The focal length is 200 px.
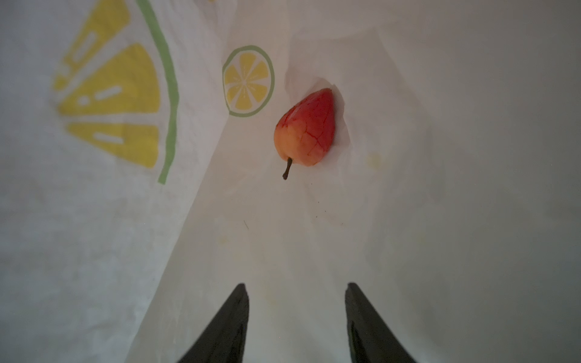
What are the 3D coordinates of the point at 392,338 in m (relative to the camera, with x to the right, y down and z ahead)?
(0.030, 0.047, 0.063)

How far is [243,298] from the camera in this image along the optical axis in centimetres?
8.4

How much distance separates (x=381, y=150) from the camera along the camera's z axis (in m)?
0.146

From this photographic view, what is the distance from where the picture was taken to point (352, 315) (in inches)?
3.24

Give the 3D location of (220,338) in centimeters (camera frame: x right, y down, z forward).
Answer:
(-2.3, 4.6, 6.2)

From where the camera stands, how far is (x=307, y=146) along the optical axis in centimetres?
17.0

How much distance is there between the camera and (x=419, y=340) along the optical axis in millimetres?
113

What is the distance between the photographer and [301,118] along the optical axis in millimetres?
168

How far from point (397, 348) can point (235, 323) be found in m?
0.054

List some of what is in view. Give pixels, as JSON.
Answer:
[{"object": "bag", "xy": [94, 220]}]

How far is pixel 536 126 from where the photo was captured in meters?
0.088

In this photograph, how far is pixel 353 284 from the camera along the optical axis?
0.089 metres
